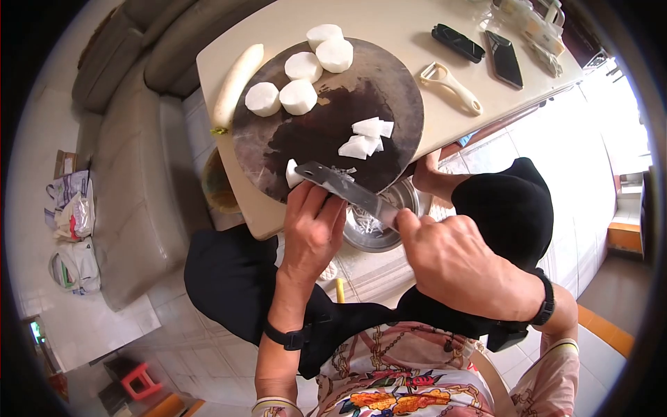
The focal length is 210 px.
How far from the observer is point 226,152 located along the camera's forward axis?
36.6cm

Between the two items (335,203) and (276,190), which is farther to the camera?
(276,190)

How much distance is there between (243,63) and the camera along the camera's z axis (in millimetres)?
301

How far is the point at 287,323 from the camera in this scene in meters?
0.271

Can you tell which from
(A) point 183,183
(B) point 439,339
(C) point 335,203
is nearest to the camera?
(C) point 335,203

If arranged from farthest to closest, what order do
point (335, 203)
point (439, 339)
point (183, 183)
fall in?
point (183, 183) > point (439, 339) > point (335, 203)

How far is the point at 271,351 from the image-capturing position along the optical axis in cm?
26.9

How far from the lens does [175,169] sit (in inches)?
29.26

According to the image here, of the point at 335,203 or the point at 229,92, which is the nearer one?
the point at 335,203

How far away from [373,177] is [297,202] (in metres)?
0.104

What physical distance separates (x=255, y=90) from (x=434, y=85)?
297 mm

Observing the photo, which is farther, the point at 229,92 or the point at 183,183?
the point at 183,183

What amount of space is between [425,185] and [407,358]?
0.450m

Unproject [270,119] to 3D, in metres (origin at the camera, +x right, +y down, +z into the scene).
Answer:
(-0.097, -0.159, 0.304)

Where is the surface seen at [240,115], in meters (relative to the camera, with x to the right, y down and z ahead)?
(-0.159, -0.181, 0.316)

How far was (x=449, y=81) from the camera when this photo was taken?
0.867 ft

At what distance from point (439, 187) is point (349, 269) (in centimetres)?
45.9

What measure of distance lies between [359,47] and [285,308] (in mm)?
424

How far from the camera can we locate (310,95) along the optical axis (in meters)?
0.279

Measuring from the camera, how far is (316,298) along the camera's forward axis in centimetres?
42.3

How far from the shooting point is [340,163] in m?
0.286

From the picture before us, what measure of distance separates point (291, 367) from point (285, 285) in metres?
0.147

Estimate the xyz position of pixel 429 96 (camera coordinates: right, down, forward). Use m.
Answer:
(0.167, -0.211, 0.296)
